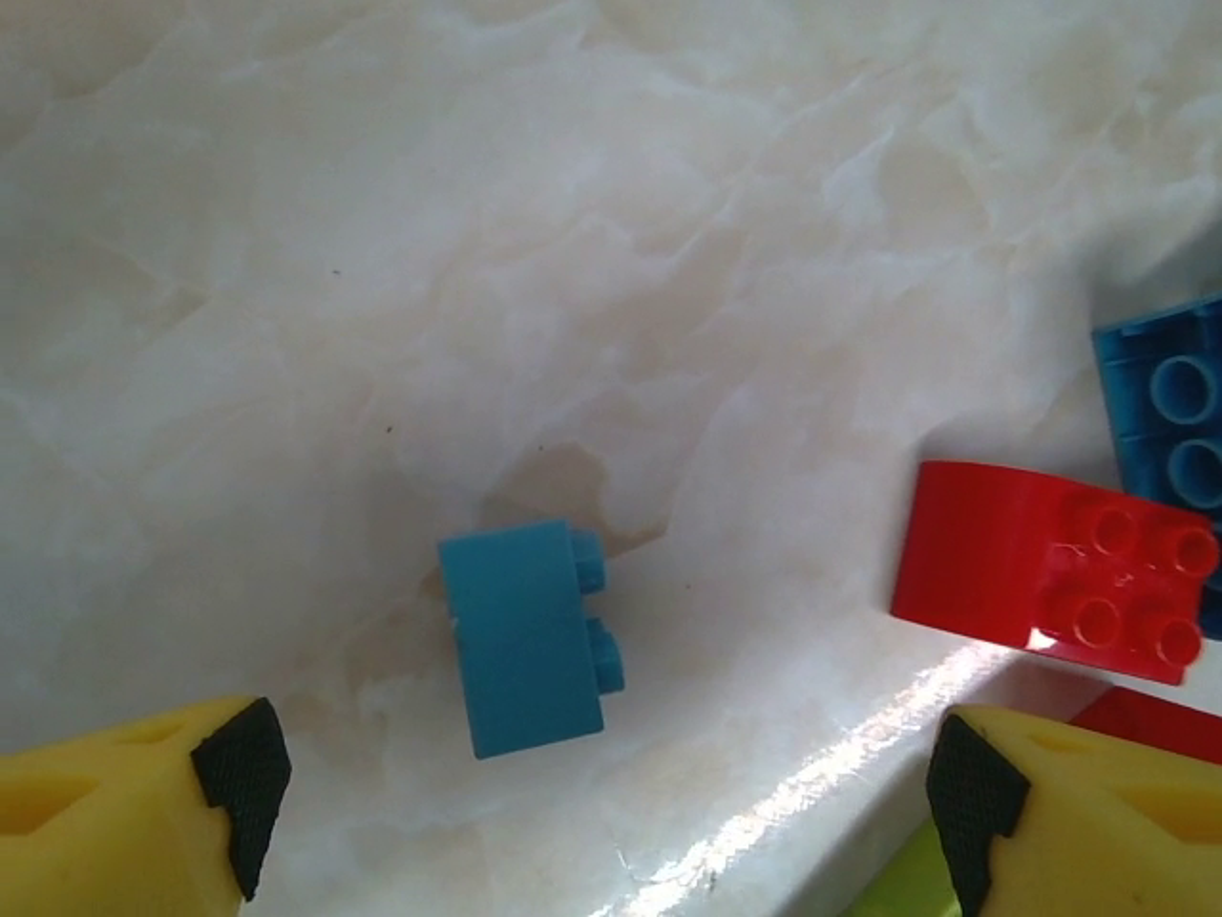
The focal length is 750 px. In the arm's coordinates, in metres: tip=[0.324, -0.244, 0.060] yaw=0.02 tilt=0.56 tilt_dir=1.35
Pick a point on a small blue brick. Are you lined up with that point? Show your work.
Small blue brick: at (526, 640)
Where the gripper would land: (589, 711)
Offset right in the image ≈ -0.009 m
Offset up in the image ≈ 0.010 m
Image right, in the arm's axes = (cos(yaw), sin(yaw)) = (cos(0.02), sin(0.02)) = (1.000, 0.020)
Image up, in the arm's axes = (-sin(yaw), cos(yaw)) = (-0.020, 1.000)
Move = offset right * image right + offset up * image up = -0.009 * (1.000, 0.020) + 0.010 * (-0.020, 1.000) = (-0.009, 0.010) m
Target = tip + move = (0.324, -0.244) + (-0.009, 0.010) = (0.315, -0.234) m
Distance to move = sqrt((-0.009)^2 + 0.010^2) = 0.013 m
Lined up (within 0.02 m)? 0.013 < 0.02, so yes
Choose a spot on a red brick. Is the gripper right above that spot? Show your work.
Red brick: at (1058, 574)
Where the gripper would land: (589, 711)
Offset right in the image ≈ 0.085 m
Offset up in the image ≈ 0.018 m
Image right, in the arm's axes = (cos(yaw), sin(yaw)) = (cos(0.02), sin(0.02)) = (1.000, 0.020)
Image up, in the arm's axes = (-sin(yaw), cos(yaw)) = (-0.020, 1.000)
Move = offset right * image right + offset up * image up = 0.085 * (1.000, 0.020) + 0.018 * (-0.020, 1.000) = (0.085, 0.020) m
Target = tip + move = (0.324, -0.244) + (0.085, 0.020) = (0.409, -0.224) m
Distance to move = sqrt(0.085^2 + 0.020^2) = 0.087 m
Lined up (within 0.02 m)? 0.087 >= 0.02, so no
